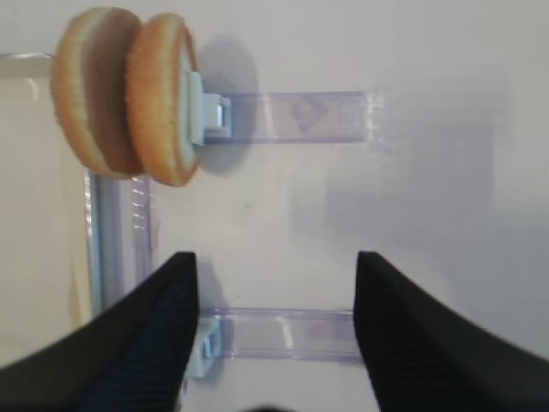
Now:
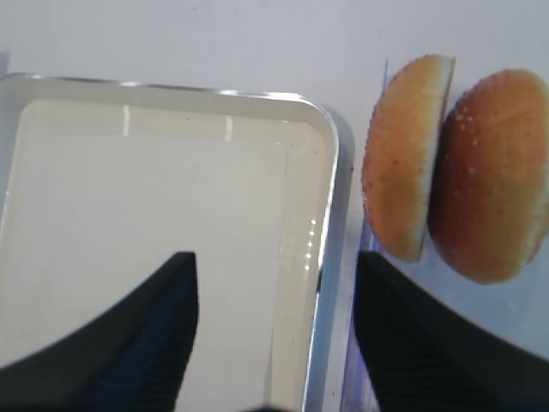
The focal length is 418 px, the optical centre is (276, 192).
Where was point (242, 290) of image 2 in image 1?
[39, 230]
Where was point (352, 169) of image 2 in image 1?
hidden
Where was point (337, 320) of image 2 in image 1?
[121, 240]
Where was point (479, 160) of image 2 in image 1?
[127, 89]
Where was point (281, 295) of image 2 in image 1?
[73, 228]
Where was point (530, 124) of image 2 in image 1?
[149, 57]
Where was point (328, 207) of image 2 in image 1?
hidden
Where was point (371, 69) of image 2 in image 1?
hidden
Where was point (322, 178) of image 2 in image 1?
hidden
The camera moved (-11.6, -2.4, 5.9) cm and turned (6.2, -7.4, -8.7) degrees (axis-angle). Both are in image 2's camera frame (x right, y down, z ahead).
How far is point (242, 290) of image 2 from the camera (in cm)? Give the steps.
In image 1: (39, 230)
Lens distortion: small
Without the rotation = (39, 230) rotated by (-6.2, 7.4, 8.7) degrees = (97, 242)
Disparity in x = 97 - 242 = -145 px
Pixels from centre = 97 - 276 = -179 px
Depth = (focal length * move right - pixels from centre * move ahead) / disparity = (418 * (-11.6) - (-179) * 5.9) / (-145) = (-4848.8 - (-1056.1)) / (-145) = -3792.7 / (-145) = 26.2 cm
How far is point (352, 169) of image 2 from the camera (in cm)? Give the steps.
In image 1: hidden, so can't triangulate
Estimated depth ≈ 25.7 cm
